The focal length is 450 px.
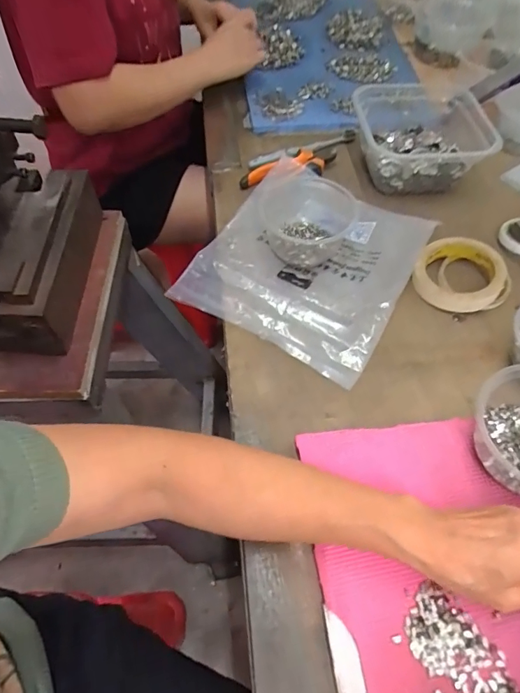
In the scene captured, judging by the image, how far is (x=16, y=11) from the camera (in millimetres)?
634

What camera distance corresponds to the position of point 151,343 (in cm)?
98.5

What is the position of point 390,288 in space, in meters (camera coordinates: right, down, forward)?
(0.150, -0.067, 0.516)

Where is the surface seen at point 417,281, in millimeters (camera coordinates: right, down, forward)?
(184, -76, 523)

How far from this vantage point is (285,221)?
575 millimetres

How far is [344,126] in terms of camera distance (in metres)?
0.691

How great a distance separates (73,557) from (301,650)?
82.6 centimetres

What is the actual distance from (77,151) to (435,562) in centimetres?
80.9

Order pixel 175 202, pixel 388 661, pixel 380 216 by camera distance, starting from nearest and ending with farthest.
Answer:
1. pixel 388 661
2. pixel 380 216
3. pixel 175 202

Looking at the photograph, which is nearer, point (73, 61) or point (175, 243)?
point (73, 61)

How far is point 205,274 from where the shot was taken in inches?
21.10

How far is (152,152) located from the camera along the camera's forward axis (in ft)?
2.579

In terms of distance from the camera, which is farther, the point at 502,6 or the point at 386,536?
the point at 502,6

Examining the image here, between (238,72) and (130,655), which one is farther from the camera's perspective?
(238,72)

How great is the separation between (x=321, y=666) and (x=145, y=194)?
0.775m

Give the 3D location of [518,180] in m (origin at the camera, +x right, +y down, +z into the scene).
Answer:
(0.364, -0.234, 0.632)

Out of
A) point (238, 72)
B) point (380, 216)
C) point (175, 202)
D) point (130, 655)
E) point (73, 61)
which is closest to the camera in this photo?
point (130, 655)

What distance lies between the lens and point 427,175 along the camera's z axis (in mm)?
592

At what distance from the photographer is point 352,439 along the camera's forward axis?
41.8 cm

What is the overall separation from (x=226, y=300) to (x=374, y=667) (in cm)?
37.0

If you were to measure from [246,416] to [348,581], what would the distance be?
169mm

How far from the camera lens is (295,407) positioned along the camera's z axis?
44.7 cm

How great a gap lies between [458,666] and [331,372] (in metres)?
0.257
